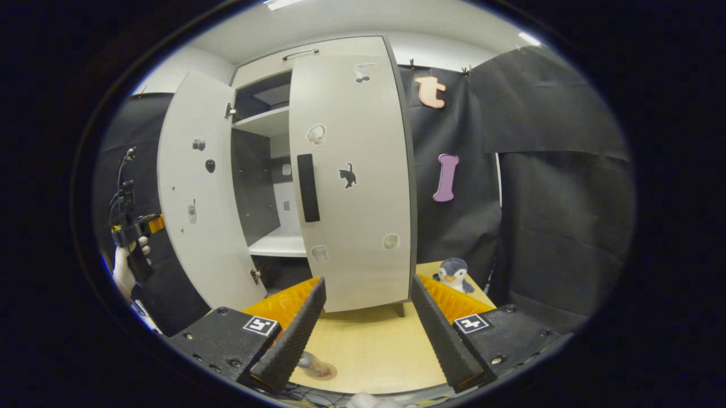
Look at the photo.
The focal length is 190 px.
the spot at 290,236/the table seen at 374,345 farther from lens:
spot at 290,236
